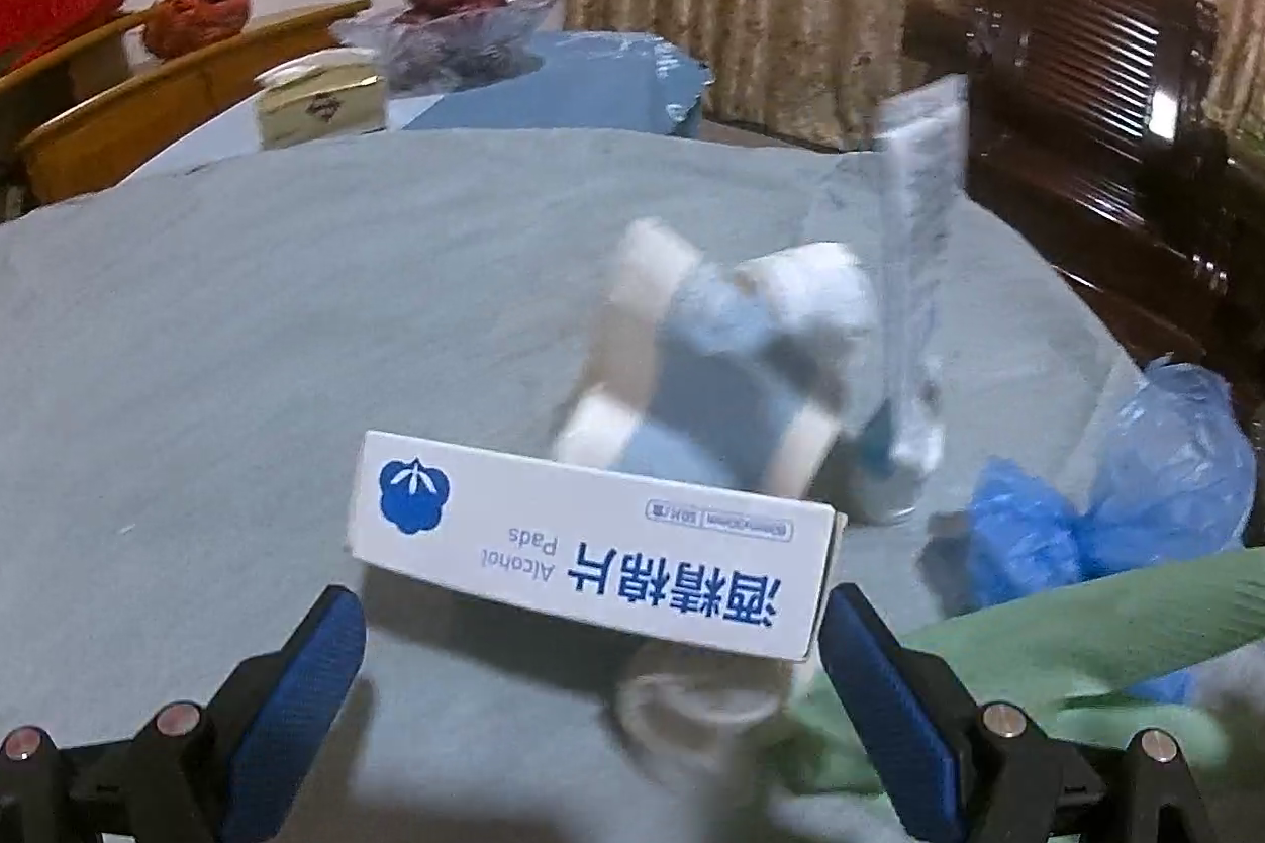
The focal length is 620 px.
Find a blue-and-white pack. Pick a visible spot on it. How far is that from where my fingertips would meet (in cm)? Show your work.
Where the fingertips would meet: pixel (591, 593), depth ≈ 13.1 cm
Blue-and-white pack: pixel (686, 563), depth ≈ 11.7 cm
Ahead = object depth − fingertip depth = 11.7 − 13.1 = -1.4 cm
Right of the fingertips ≈ 1.8 cm
Down from the fingertips ≈ -0.9 cm
Distance = √(ahead² + right² + down²) = √((-1.4)² + 1.8² + (-0.9)²) = 2.5 cm
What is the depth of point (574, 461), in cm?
19.2
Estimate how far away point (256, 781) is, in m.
0.06
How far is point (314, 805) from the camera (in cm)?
12.7
